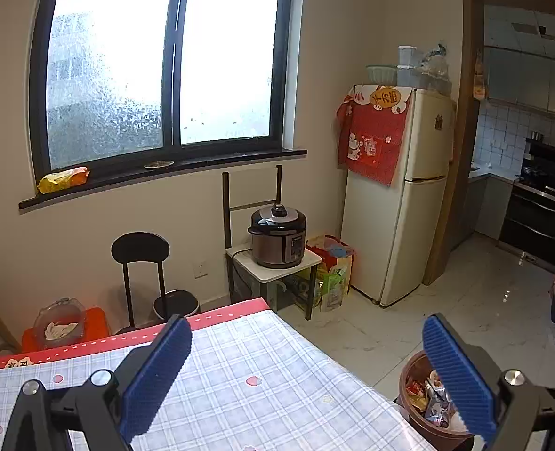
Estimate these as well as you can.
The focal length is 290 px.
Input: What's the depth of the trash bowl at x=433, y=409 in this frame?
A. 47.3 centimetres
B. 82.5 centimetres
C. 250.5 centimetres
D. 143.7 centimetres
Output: A
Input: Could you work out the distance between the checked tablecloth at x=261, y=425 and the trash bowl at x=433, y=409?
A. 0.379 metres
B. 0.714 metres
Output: A
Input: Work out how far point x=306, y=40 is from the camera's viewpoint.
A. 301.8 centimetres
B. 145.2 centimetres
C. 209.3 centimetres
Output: B
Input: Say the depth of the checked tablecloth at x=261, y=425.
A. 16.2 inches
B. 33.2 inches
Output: A
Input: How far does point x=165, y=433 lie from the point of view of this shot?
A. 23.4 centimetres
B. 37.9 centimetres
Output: B
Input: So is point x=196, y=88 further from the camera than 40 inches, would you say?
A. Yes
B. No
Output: A
